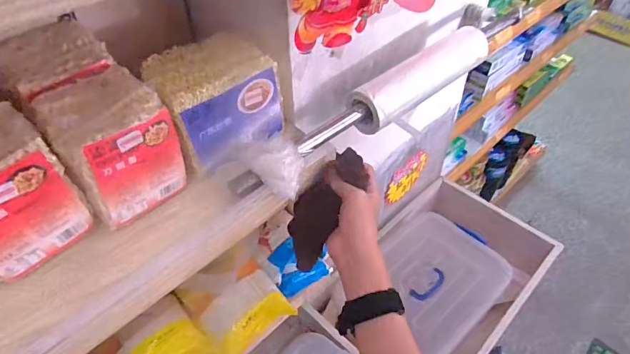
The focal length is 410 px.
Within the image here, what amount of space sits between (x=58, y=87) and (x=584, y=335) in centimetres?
185.2

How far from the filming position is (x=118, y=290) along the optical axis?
0.383 meters

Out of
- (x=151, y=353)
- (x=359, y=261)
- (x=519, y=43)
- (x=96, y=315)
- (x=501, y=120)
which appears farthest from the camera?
(x=501, y=120)

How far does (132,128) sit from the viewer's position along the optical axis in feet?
1.236

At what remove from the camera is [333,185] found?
51.1 centimetres

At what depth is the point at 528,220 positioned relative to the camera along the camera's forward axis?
198.7cm

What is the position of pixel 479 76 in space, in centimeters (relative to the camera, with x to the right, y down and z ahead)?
(47.5, -29.2, 118.7)

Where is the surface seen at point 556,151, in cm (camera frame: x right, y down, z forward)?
(148.3, -15.6, 252.9)

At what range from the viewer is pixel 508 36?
3.542 feet

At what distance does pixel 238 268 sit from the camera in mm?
634

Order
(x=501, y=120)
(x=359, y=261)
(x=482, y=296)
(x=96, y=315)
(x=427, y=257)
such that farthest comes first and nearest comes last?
1. (x=501, y=120)
2. (x=427, y=257)
3. (x=482, y=296)
4. (x=359, y=261)
5. (x=96, y=315)

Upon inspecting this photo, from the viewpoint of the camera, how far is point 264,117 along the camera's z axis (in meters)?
0.485

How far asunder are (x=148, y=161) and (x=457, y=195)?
1022 mm

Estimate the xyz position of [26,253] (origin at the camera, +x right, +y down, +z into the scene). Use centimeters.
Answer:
(-26.8, 7.1, 38.1)

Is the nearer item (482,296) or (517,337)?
(482,296)

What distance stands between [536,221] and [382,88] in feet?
5.761

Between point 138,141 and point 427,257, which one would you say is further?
point 427,257

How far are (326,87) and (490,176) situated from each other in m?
1.360

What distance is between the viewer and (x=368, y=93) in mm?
542

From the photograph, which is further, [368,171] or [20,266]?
[368,171]

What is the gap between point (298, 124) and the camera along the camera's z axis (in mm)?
567

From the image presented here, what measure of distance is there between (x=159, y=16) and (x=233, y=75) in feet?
0.726

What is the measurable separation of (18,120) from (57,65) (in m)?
0.097
